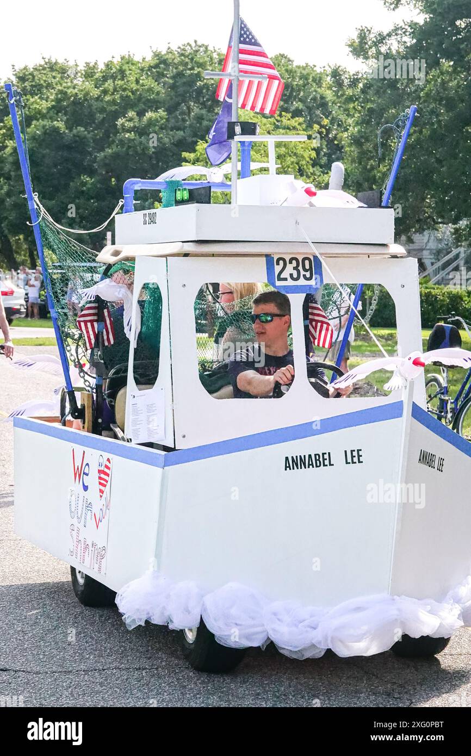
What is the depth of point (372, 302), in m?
12.86
